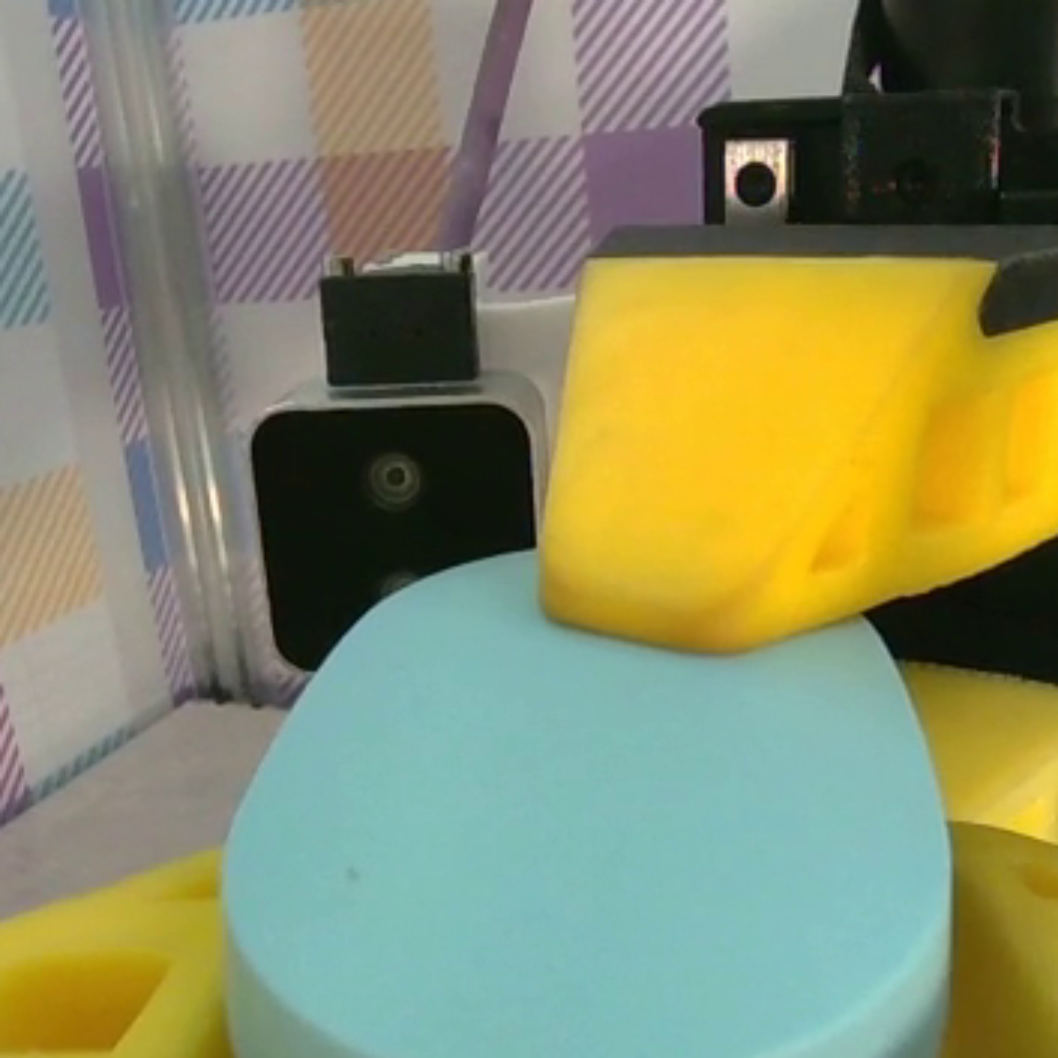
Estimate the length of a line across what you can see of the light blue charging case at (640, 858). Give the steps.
Physical size ≈ 3.9 cm
Edge pixels: (226, 858), (948, 858)
Size in the image = 948 - 226 = 722 px
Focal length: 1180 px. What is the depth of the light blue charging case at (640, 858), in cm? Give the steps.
Depth = focal length × physical size / size in the image = 1180 × 3.9 / 722 = 6.4 cm
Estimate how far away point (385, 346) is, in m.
0.166
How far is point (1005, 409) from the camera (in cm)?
9.0
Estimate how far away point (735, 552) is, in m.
0.076
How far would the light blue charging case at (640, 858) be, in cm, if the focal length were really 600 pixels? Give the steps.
Depth = focal length × physical size / size in the image = 600 × 3.9 / 722 = 3.2 cm
